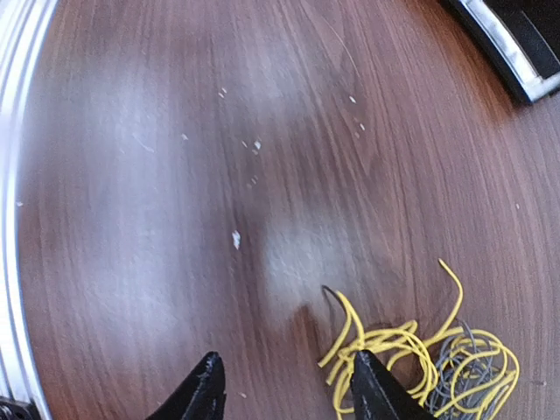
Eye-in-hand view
The surface at (534,179) closer than 30 centimeters to the lens? (Y/N)
Y

How much greater is the camera distance to the surface at (262,65) than to the surface at (250,366) in cm?
Something like 3.2 centimeters.

What's the distance from my viewpoint to the surface at (214,244) in cm?
The surface at (214,244) sits about 17.6 centimeters away.

What is the distance between the surface at (105,394) and the surface at (534,179), measured point to point in cm?
38.4 centimeters or so.

